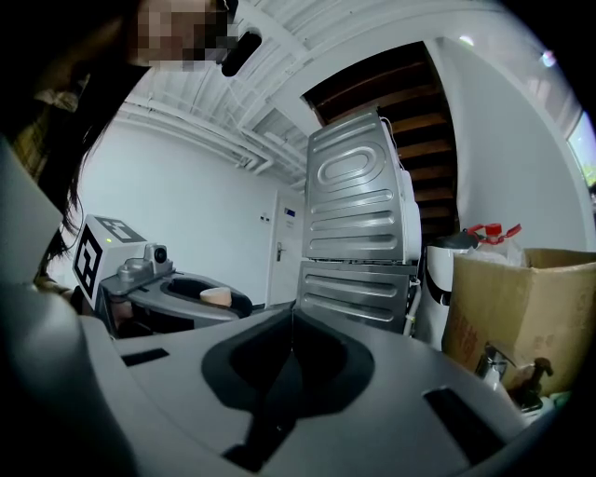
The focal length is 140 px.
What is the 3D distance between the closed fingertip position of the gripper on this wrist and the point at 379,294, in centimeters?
47.9

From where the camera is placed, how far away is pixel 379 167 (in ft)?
1.639

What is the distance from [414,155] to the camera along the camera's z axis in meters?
1.014

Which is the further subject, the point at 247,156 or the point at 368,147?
the point at 247,156

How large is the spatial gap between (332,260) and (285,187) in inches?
89.03

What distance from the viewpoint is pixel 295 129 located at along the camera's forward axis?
1.562 m

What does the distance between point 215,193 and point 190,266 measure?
3.191ft

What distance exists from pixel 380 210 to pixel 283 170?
7.424 ft

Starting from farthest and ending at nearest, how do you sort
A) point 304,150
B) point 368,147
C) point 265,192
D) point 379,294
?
point 265,192, point 304,150, point 368,147, point 379,294

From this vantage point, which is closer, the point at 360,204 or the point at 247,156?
the point at 360,204

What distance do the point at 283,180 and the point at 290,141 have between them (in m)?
0.815

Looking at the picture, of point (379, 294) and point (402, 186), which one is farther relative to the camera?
point (402, 186)

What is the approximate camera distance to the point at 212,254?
161.0 cm

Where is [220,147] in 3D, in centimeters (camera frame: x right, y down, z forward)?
(-102.4, -126.2, 157.2)

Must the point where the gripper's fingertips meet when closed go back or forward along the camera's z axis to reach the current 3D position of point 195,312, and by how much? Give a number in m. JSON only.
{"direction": "back", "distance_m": 0.020}

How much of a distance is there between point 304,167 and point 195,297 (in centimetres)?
227.1

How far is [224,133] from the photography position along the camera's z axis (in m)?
1.303

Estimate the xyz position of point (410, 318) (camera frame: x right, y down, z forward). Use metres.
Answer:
(0.390, 0.264, 0.368)

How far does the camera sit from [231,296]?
130 mm

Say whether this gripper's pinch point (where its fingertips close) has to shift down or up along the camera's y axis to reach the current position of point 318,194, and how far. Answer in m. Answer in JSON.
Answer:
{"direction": "up", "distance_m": 0.290}

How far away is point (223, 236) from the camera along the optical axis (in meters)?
1.730

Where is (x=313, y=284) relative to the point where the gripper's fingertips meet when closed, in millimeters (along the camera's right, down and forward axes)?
(88, 153, 538)

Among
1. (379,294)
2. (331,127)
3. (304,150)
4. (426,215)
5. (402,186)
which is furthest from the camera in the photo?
(304,150)

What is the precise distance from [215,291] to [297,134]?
7.020 feet

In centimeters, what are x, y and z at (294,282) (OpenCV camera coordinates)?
(-2.4, 79.0, 259.4)

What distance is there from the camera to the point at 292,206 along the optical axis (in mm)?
2666

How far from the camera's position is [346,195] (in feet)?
1.933
